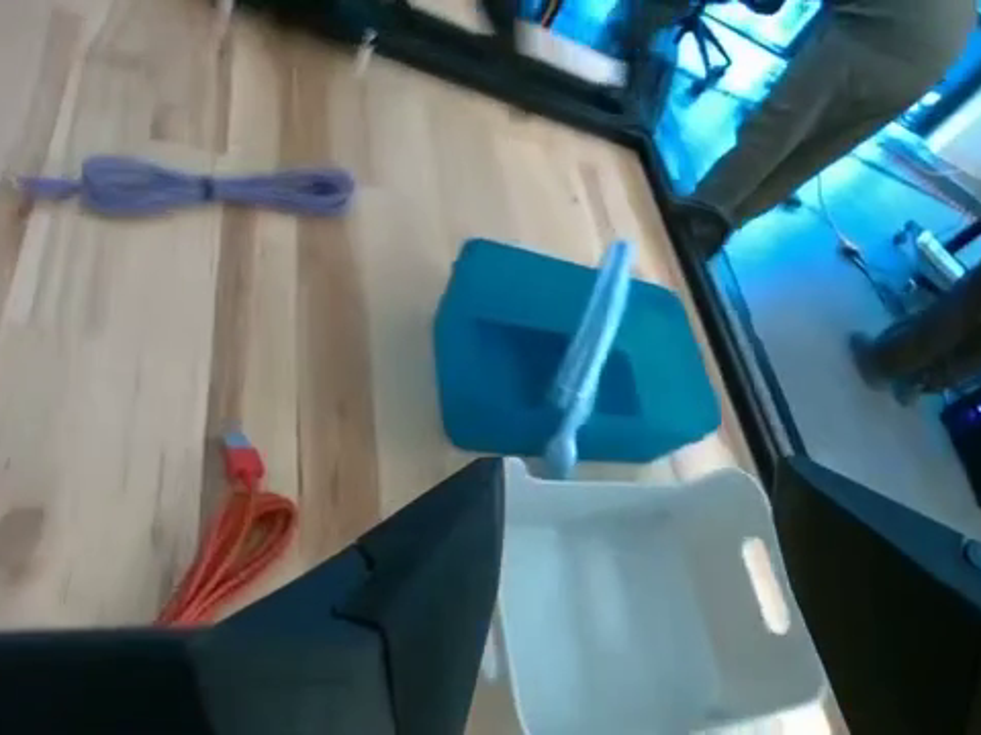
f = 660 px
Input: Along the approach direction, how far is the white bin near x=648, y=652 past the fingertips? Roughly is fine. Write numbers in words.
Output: twenty-two centimetres
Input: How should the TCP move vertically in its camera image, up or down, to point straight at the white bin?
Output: down
